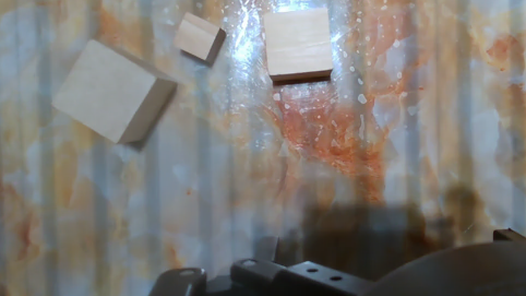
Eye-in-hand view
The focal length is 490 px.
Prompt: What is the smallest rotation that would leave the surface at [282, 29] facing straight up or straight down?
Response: 2 degrees

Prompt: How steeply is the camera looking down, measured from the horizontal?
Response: 84 degrees

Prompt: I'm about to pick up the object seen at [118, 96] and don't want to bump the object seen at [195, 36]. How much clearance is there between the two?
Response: 2.3 cm

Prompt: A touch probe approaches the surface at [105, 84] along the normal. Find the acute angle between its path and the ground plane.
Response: 89 degrees

